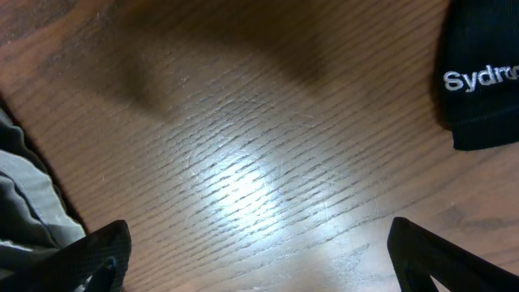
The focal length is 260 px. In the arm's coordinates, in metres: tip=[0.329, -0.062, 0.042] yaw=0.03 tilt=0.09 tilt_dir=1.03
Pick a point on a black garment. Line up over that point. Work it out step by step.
Black garment: pixel (478, 61)
Going straight down, the gripper lands at: (252, 175)
Error right in the image ≈ 0.101 m
Error up in the image ≈ 0.061 m
Image right, in the arm's axes = (cos(yaw), sin(yaw)) = (cos(0.03), sin(0.03)) = (1.000, 0.030)
Image up, in the arm's axes = (-sin(yaw), cos(yaw)) = (-0.030, 1.000)
Move = error right × image right + error up × image up = 0.101 × (1.000, 0.030) + 0.061 × (-0.030, 1.000) = (0.099, 0.064) m
Goal = tip + move = (0.329, -0.062) + (0.099, 0.064) = (0.428, 0.002) m
Length of the move = √(0.099² + 0.064²) = 0.118 m
Lined up before moving (within 0.02 m)? 0.118 ≥ 0.02, so no
